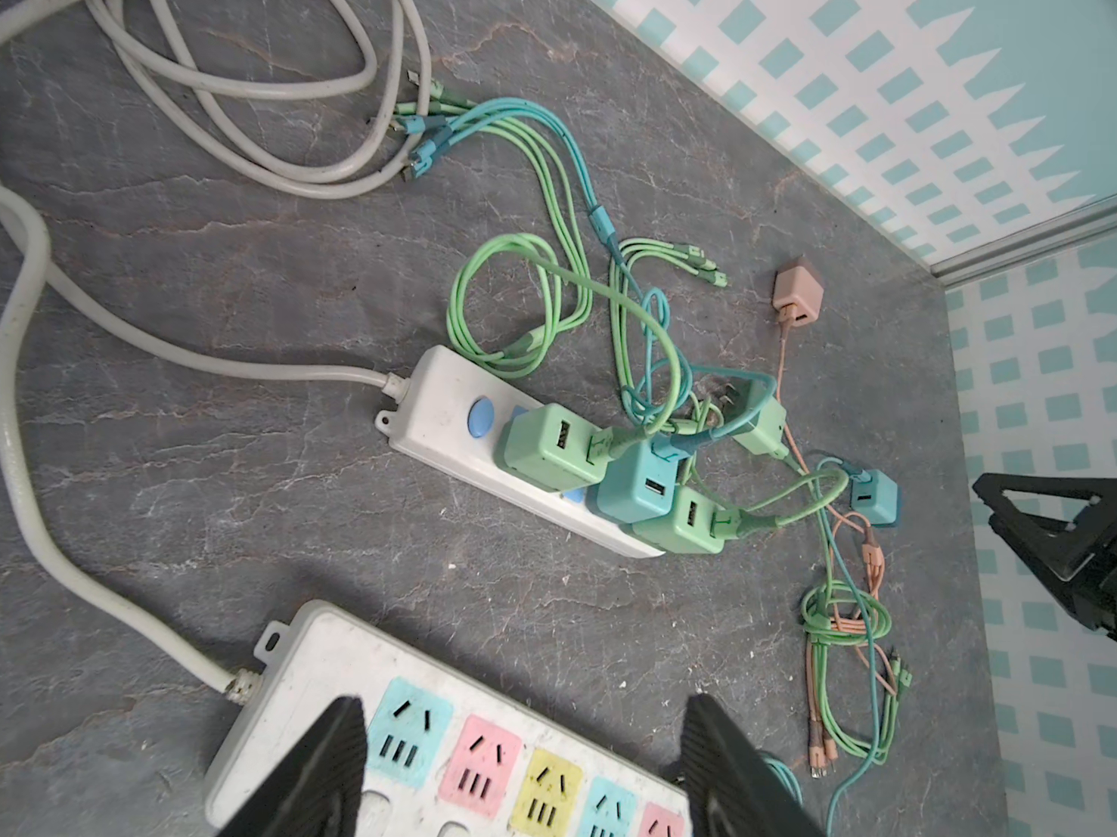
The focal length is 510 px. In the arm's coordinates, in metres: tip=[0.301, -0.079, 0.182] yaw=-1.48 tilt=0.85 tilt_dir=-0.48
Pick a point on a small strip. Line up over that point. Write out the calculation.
Small strip: pixel (445, 409)
Spot straight below the gripper: (337, 635)
Gap right in the image ≈ 0.045 m
Gap up in the image ≈ 0.098 m
Image right, in the arm's axes = (cos(yaw), sin(yaw)) = (cos(-1.48), sin(-1.48)) = (0.091, -0.996)
Image up, in the arm's axes = (-sin(yaw), cos(yaw)) = (0.996, 0.091)
Move = gap right × image right + gap up × image up = 0.045 × (0.091, -0.996) + 0.098 × (0.996, 0.091) = (0.102, -0.036) m
Goal = tip + move = (0.301, -0.079) + (0.102, -0.036) = (0.403, -0.115) m
Distance to move = √(0.102² + (-0.036)²) = 0.108 m
Lined up before moving (within 0.02 m)? 0.108 ≥ 0.02, so no
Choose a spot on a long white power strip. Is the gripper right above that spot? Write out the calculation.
Long white power strip: pixel (492, 785)
Spot straight below the gripper: (337, 635)
Gap right in the image ≈ 0.075 m
Gap up in the image ≈ -0.068 m
Image right, in the arm's axes = (cos(yaw), sin(yaw)) = (cos(-1.48), sin(-1.48)) = (0.091, -0.996)
Image up, in the arm's axes = (-sin(yaw), cos(yaw)) = (0.996, 0.091)
Move = gap right × image right + gap up × image up = 0.075 × (0.091, -0.996) + (-0.068) × (0.996, 0.091) = (-0.061, -0.081) m
Goal = tip + move = (0.301, -0.079) + (-0.061, -0.081) = (0.240, -0.160) m
Distance to move = √((-0.061)² + (-0.081)²) = 0.101 m
Lined up (within 0.02 m)? 0.101 ≥ 0.02, so no
